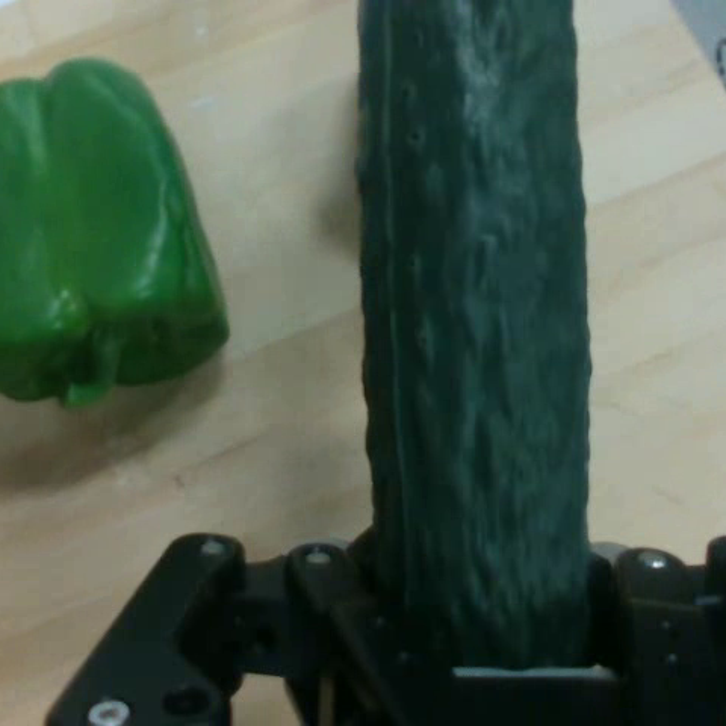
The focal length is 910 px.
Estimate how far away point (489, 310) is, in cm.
12.3
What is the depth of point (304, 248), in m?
0.286
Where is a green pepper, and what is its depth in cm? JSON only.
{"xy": [76, 250], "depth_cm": 22.1}
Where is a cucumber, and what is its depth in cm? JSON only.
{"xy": [472, 301], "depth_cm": 12.3}
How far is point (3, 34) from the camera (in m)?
0.303
